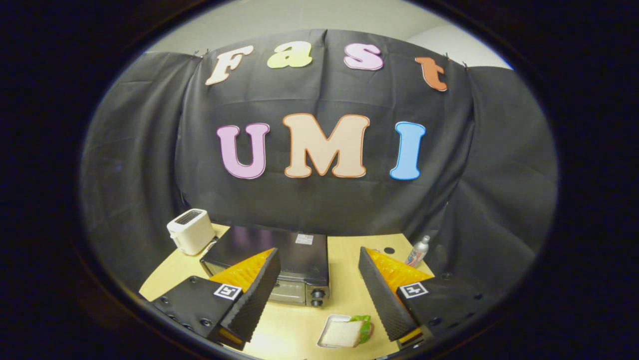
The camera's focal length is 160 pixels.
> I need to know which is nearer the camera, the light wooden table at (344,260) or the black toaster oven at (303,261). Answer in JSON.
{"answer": "black toaster oven"}
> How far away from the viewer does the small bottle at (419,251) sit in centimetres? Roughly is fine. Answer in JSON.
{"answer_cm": 47}
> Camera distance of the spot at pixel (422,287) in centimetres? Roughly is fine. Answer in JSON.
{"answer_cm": 6}
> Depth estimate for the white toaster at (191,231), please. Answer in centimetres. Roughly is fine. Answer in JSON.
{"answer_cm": 48}
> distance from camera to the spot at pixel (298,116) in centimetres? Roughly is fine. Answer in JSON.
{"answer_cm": 62}
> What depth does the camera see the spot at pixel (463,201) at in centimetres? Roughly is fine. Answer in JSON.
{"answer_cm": 65}
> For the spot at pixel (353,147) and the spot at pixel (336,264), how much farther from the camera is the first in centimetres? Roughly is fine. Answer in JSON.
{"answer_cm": 9}
